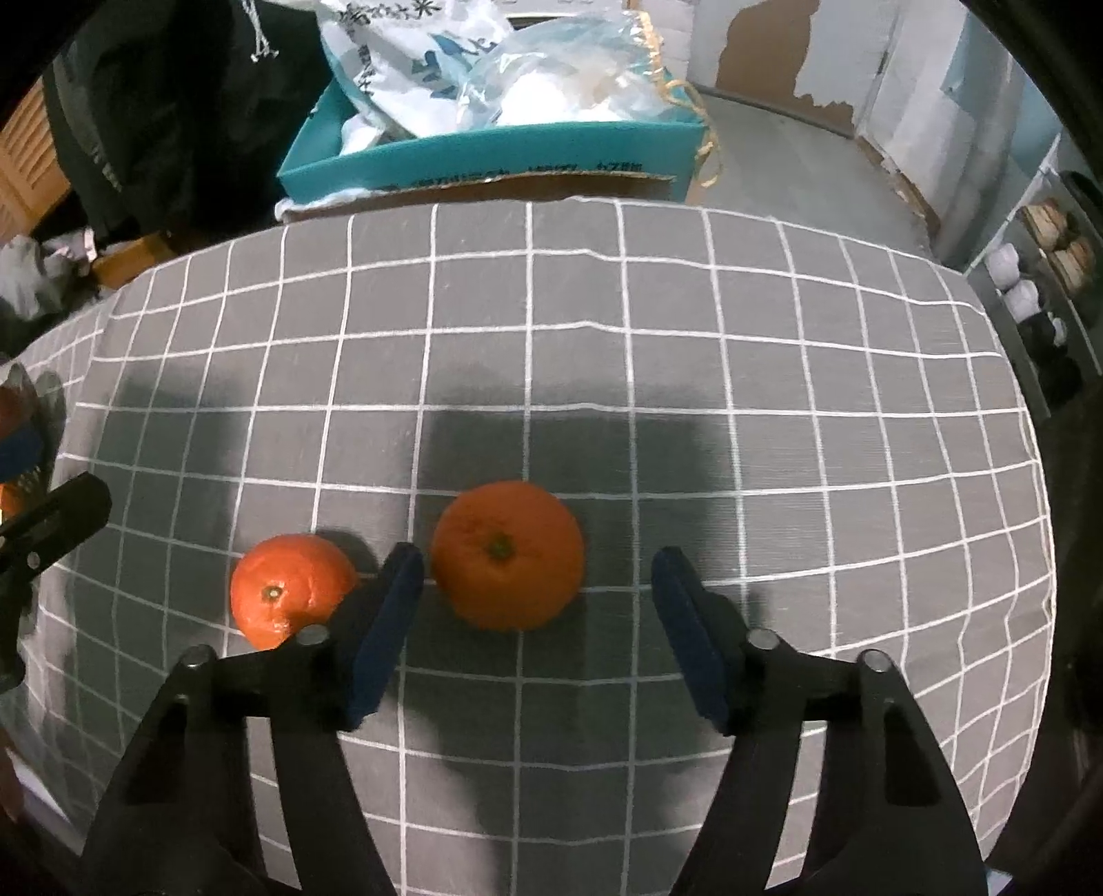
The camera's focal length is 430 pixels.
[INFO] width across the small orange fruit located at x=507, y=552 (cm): 4.1
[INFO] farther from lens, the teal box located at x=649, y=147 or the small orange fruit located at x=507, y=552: teal box
